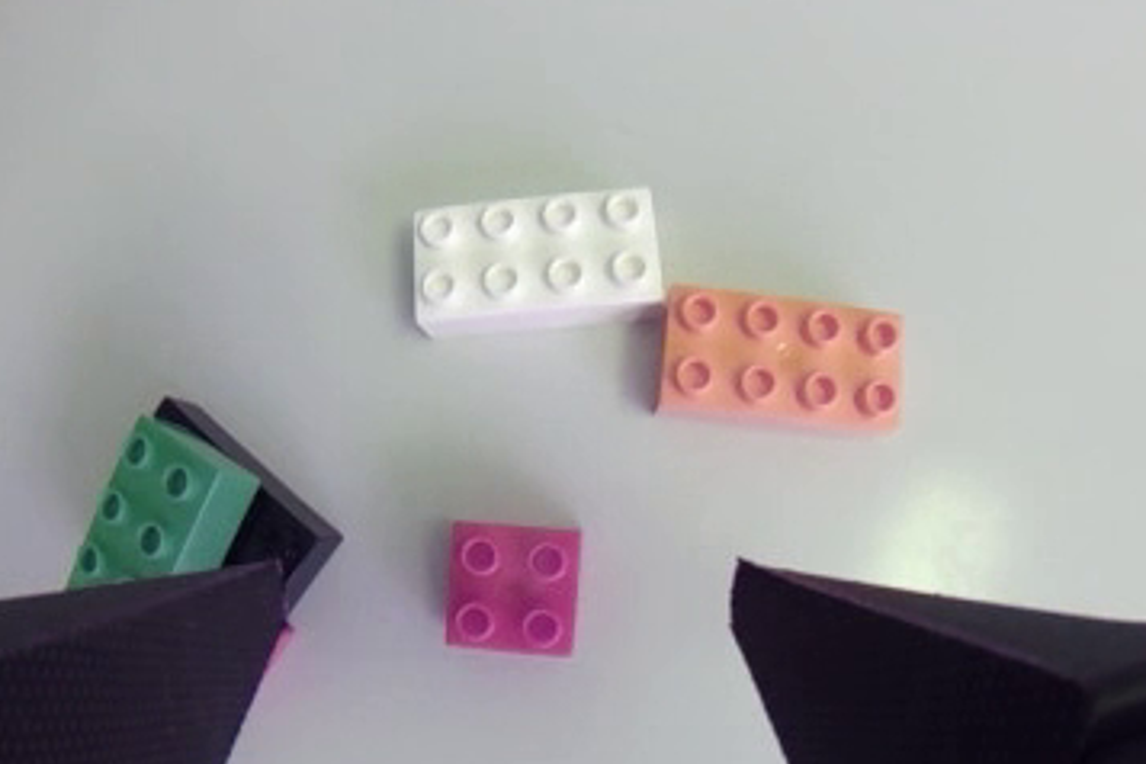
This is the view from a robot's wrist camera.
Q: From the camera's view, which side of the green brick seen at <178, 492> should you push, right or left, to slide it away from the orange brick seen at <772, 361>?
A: Right.
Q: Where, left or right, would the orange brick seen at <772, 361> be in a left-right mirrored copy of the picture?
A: Left.
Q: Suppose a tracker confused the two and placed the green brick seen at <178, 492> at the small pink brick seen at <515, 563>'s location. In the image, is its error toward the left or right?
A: Right.
